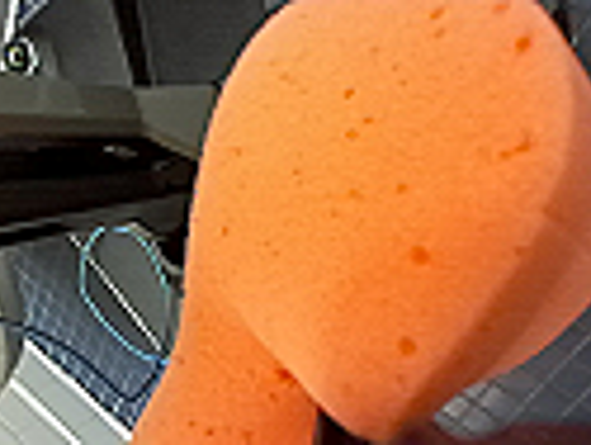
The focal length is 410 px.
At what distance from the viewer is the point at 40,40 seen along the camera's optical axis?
53.2 cm

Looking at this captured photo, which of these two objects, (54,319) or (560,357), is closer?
(560,357)

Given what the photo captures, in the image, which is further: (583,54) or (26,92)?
(583,54)

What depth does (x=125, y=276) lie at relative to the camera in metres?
0.537

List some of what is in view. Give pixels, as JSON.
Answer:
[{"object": "sponge", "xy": [399, 205]}]

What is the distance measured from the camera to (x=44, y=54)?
53.5 cm

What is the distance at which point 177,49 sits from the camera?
1.600 ft

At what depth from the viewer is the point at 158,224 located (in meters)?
0.442

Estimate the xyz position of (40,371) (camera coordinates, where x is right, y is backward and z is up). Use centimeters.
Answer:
(-79.7, -126.1, -46.6)

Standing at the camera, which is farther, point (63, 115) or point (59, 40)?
point (59, 40)

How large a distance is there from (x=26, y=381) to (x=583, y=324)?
141.8 cm

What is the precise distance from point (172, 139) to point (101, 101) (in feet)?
0.165

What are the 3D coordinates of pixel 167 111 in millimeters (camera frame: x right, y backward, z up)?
(-90, -289, 78)

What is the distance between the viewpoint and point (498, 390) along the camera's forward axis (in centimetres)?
66.8

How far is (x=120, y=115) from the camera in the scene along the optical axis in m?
0.259

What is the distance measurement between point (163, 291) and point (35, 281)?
89.7cm

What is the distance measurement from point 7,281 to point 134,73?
0.385 meters

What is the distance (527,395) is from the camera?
65.3 cm
